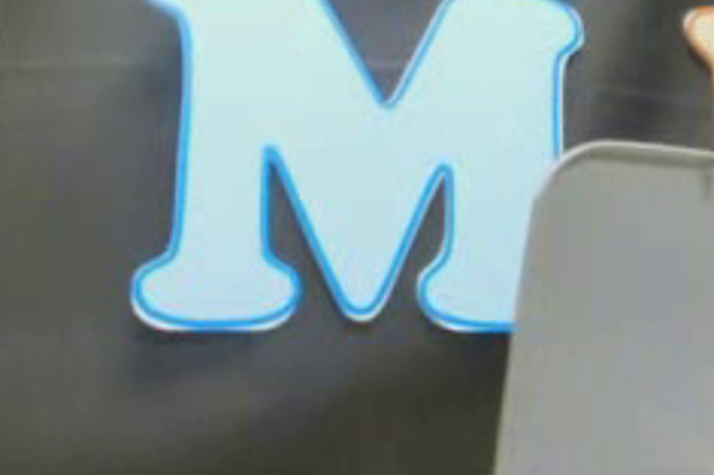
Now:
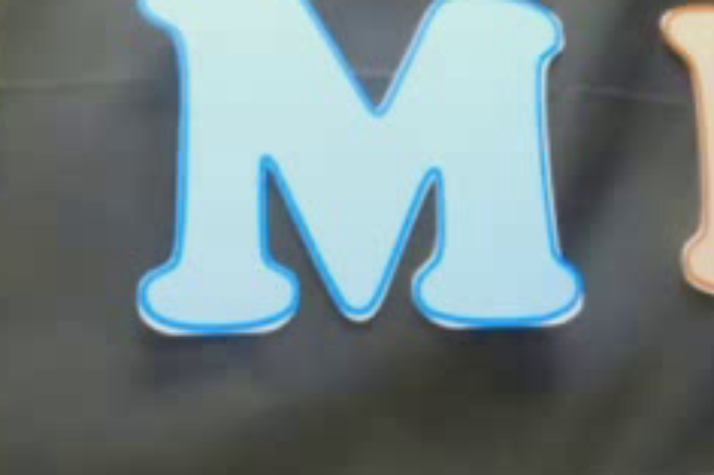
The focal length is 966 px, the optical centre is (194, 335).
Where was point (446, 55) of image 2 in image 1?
[460, 49]
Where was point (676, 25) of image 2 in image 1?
[699, 26]
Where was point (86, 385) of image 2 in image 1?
[76, 378]
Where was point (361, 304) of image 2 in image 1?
[363, 303]
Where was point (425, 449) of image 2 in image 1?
[424, 453]
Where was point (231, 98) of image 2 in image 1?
[235, 86]
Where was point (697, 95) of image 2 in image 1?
out of view
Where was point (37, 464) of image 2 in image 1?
[24, 458]
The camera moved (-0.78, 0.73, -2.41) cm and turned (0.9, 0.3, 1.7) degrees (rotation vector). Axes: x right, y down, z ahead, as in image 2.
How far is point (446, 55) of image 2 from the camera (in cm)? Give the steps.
Match in image 1: (460, 49)
Lens distortion: too large to triangulate
Estimated depth: about 83.2 cm
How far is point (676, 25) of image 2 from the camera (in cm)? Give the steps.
Match in image 1: (699, 26)
Lens distortion: too large to triangulate
Estimated depth: about 87.0 cm
